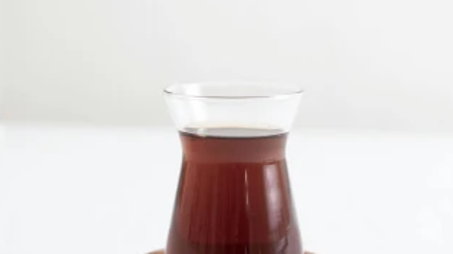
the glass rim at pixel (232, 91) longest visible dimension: 6.1 centimetres
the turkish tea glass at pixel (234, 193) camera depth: 48.8 centimetres
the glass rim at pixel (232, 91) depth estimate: 53.6 centimetres
